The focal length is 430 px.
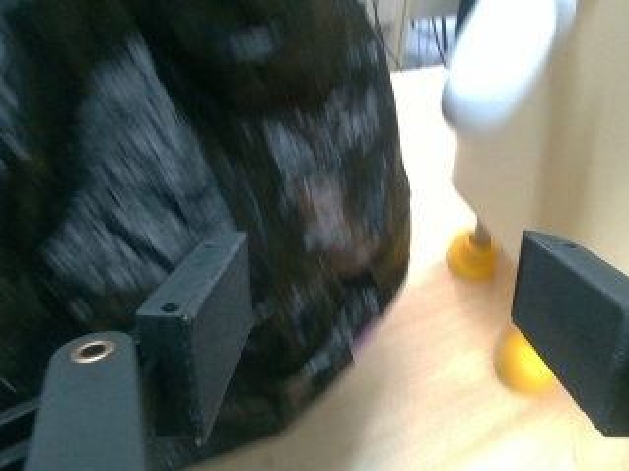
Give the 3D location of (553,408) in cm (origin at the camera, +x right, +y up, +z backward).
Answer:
(13.9, -10.1, -23.9)

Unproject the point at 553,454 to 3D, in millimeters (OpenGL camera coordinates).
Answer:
(128, -118, -220)

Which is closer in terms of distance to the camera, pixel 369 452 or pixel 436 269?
pixel 369 452

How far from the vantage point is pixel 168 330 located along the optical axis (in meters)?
0.067

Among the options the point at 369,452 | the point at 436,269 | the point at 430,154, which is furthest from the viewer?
the point at 430,154

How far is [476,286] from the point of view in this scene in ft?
1.002

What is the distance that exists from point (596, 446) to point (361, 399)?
0.131 metres

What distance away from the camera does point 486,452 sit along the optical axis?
22.1 cm

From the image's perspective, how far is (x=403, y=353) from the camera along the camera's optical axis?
264 mm

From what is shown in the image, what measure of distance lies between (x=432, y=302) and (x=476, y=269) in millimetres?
44

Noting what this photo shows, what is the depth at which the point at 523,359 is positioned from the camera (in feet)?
0.778

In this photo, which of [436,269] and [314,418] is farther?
[436,269]

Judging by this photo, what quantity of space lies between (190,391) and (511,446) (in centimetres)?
21.8

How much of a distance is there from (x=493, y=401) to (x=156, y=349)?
0.230 metres

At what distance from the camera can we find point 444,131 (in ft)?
1.558

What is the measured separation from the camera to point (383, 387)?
0.248 m

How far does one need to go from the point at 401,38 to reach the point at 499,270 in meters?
1.600

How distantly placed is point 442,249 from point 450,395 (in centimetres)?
12.3

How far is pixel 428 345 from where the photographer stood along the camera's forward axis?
0.269 metres

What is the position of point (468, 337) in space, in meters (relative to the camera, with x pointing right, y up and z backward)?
(0.101, -0.067, -0.273)

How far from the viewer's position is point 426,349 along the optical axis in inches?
10.50

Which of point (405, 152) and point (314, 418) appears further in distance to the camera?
point (405, 152)

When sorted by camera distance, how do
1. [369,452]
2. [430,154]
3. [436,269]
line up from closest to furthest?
[369,452], [436,269], [430,154]
